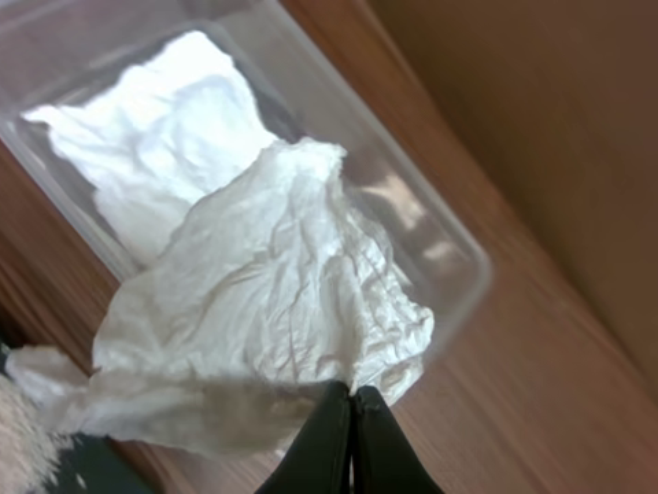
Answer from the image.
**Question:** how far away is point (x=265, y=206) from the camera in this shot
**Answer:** 13.8 cm or so.

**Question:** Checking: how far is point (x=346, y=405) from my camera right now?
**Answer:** Depth: 8.2 cm.

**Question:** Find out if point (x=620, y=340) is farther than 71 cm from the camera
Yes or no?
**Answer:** No.

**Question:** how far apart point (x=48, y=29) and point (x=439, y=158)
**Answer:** approx 35.1 cm

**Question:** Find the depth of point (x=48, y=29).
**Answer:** It's about 36.3 cm away.

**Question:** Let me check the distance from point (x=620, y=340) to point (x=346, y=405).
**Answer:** They're about 46.8 cm apart.

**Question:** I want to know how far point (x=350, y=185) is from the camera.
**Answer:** Maybe 40.4 cm.

